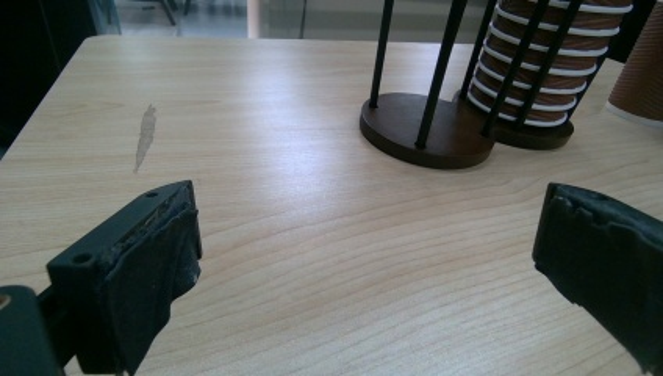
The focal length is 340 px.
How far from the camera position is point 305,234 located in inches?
6.93

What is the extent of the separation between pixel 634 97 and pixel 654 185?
153 millimetres

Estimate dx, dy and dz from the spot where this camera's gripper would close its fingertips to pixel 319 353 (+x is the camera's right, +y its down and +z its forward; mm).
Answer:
(-14, 60, 16)

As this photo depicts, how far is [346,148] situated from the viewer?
24.9 cm

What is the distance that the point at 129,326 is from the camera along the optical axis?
0.198 feet

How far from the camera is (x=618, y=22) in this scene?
235mm

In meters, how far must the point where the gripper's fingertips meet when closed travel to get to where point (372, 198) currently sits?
0.096

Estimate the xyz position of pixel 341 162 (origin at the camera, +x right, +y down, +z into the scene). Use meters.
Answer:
(0.007, -0.018, 0.233)

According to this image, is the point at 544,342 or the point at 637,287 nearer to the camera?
the point at 637,287

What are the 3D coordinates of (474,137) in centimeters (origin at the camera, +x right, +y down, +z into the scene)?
(11.1, -4.0, 26.2)

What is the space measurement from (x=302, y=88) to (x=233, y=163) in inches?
5.57

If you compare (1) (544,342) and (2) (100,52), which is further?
(2) (100,52)

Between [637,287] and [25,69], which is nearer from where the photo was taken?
[637,287]

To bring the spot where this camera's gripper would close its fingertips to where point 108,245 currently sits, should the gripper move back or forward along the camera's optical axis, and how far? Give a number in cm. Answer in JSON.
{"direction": "back", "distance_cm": 5.4}

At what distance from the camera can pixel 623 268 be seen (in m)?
0.067

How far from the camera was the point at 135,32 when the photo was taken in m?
2.451

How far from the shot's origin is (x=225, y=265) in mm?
155

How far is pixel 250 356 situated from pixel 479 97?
0.896 feet

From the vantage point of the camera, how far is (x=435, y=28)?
1668 mm

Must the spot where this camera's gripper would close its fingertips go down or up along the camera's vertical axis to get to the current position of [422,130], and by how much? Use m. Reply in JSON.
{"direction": "up", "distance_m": 0.041}

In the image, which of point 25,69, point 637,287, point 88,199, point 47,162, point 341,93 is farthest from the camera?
point 25,69

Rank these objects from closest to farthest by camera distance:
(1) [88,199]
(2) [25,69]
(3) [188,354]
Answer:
(3) [188,354] < (1) [88,199] < (2) [25,69]

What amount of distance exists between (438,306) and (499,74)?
0.207 m

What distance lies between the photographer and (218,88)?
0.309m

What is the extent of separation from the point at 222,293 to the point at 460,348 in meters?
0.100

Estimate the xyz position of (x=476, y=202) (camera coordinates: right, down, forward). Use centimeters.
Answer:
(9.1, 0.9, 21.4)

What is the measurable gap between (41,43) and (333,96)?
109.4 centimetres
